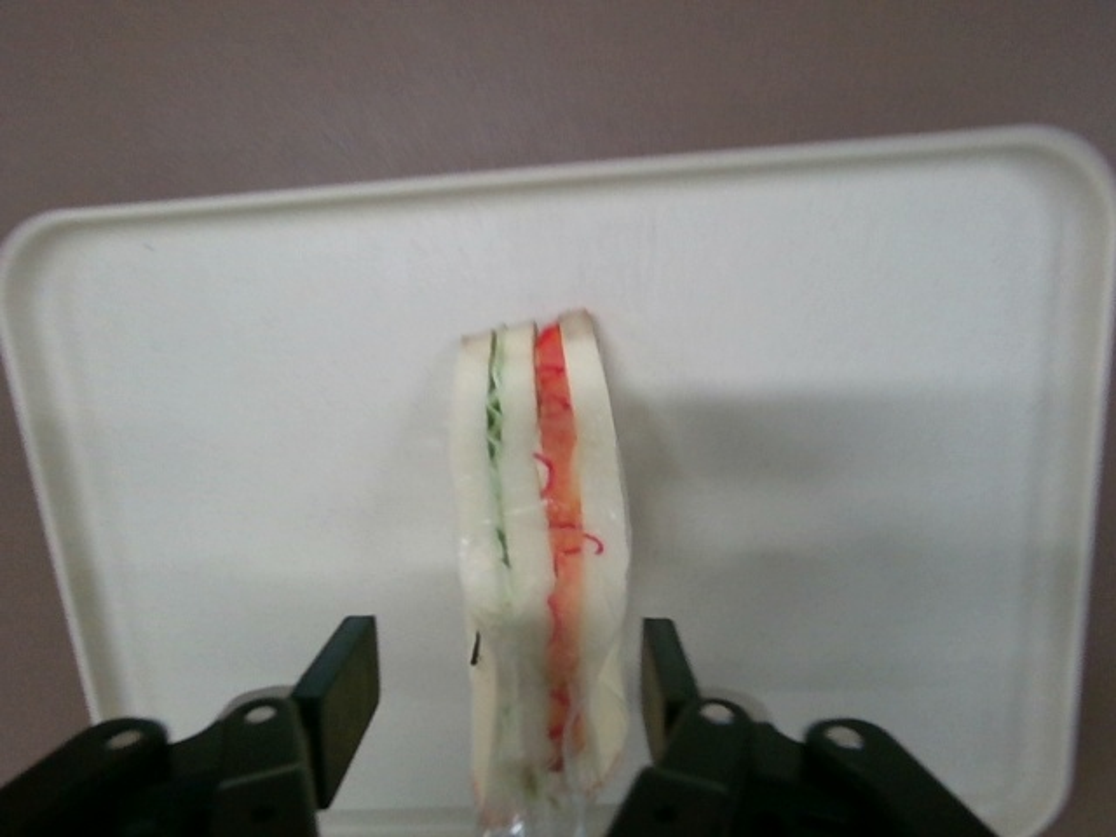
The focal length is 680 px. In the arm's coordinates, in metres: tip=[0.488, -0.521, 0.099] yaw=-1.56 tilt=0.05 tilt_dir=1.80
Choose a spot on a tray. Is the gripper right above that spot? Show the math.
Tray: at (855, 332)
Where the gripper would land: (520, 612)
Gap right in the picture ≈ 0.111 m
Gap up in the picture ≈ 0.070 m
Picture right, in the arm's axes = (cos(yaw), sin(yaw)) = (cos(-1.56), sin(-1.56)) = (0.011, -1.000)
Picture up, in the arm's axes = (-sin(yaw), cos(yaw)) = (1.000, 0.011)
Move = gap right × picture right + gap up × picture up = 0.111 × (0.011, -1.000) + 0.070 × (1.000, 0.011) = (0.071, -0.110) m
Target = tip + move = (0.488, -0.521) + (0.071, -0.110) = (0.559, -0.631) m
Length of the move = √(0.071² + (-0.110)²) = 0.131 m
Lined up (within 0.02 m)? 0.131 ≥ 0.02, so no
